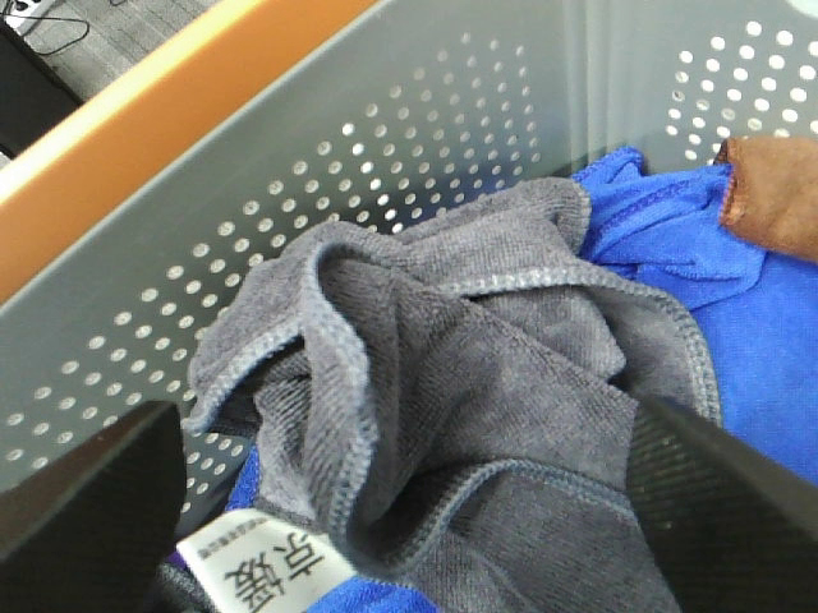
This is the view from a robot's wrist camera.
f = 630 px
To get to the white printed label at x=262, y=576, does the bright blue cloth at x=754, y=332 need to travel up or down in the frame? down
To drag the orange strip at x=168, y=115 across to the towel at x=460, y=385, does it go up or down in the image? down
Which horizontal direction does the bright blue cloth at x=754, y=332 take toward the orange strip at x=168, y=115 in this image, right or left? left
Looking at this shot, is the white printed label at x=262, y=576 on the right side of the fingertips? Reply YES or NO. NO
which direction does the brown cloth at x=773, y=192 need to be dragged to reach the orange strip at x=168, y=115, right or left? left
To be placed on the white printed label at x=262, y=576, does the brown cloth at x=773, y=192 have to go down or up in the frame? down
